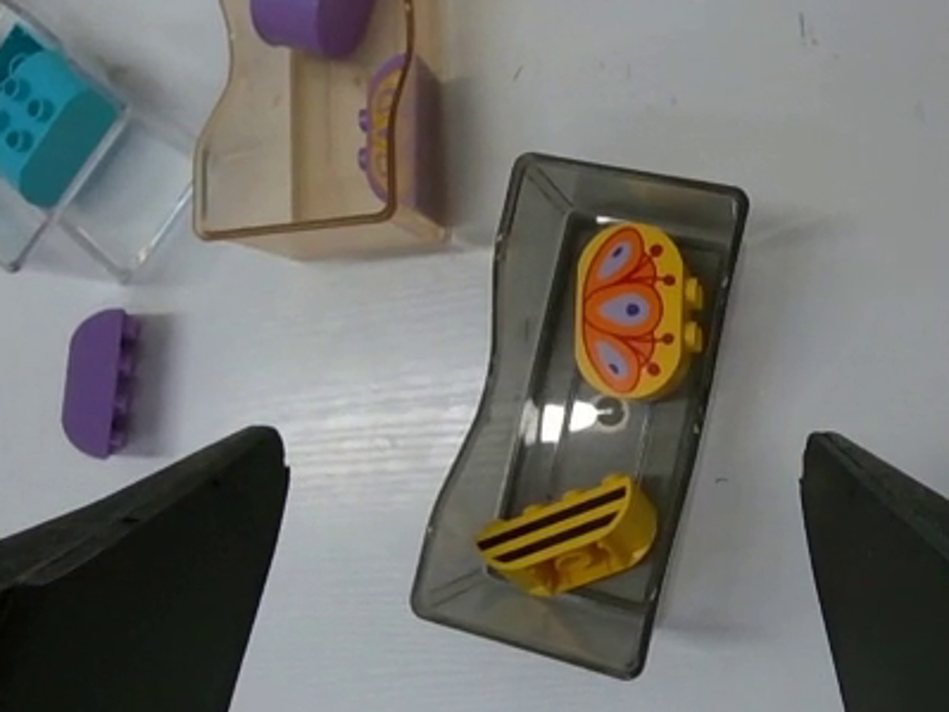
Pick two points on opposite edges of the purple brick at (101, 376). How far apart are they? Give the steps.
True span ≈ 6.1 cm
Edge pixels: (93, 455), (109, 308)
Span in the image = √((109 - 93)² + (455 - 308)²) = 148 px
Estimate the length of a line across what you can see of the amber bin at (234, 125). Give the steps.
True span ≈ 8.8 cm
Edge pixels: (229, 31), (445, 28)
Span in the image = √((445 - 229)² + (31 - 28)²) = 216 px
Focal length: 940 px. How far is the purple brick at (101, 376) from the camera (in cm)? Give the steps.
Depth = focal length · true span / span in the image = 940 · 6.1 / 148 = 38.7 cm
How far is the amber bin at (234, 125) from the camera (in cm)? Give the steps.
Depth = focal length · true span / span in the image = 940 · 8.8 / 216 = 38.3 cm
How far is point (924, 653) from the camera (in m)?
0.096
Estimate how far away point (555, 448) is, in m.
0.367
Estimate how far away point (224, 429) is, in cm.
40.1
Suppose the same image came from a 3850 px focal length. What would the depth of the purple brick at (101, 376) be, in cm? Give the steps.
Depth = focal length · true span / span in the image = 3850 · 6.1 / 148 = 158.7 cm
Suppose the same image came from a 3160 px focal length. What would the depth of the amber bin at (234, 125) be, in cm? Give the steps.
Depth = focal length · true span / span in the image = 3160 · 8.8 / 216 = 128.7 cm
